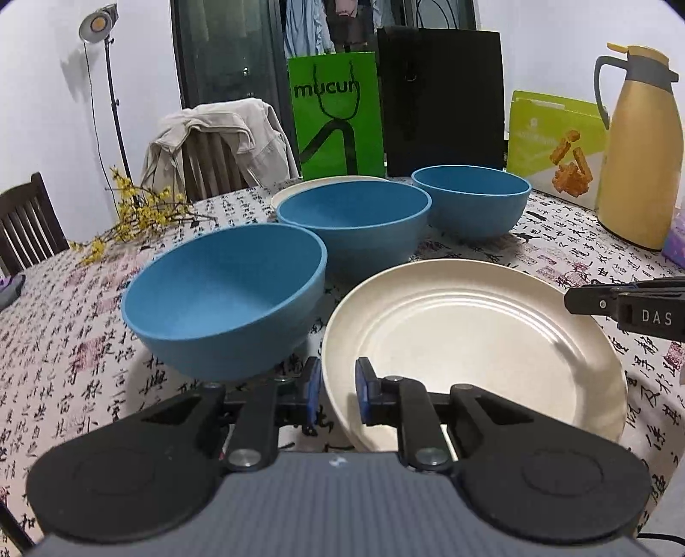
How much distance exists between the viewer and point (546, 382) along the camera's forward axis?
178 mm

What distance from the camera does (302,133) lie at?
595 mm

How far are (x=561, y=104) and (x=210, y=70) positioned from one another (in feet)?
6.610

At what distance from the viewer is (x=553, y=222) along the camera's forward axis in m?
0.415

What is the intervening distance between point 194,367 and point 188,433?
12.2cm

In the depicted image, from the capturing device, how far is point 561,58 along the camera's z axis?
162.3 centimetres

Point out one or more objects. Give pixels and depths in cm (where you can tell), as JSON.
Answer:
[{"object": "cream plate", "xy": [471, 343], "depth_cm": 21.3}, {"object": "yellow jug", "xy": [638, 146]}, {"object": "green snack box", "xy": [552, 146], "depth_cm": 47.9}, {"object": "black bag", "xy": [441, 103], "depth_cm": 56.2}, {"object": "green paper bag", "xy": [336, 116], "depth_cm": 58.1}]

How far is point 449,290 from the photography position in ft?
0.812

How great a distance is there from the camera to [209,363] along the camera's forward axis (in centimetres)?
16.8

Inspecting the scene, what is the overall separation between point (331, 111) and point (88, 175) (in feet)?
5.301

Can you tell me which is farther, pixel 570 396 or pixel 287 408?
pixel 570 396

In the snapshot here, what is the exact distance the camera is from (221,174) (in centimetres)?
122.6

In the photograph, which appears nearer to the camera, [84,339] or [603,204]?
[84,339]

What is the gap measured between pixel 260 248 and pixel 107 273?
0.329 metres

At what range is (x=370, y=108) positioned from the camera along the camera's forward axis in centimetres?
57.9

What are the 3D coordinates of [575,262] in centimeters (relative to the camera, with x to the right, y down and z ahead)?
(28.8, -2.7, 31.3)

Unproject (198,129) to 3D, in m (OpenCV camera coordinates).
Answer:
(-0.568, -0.627, 1.090)
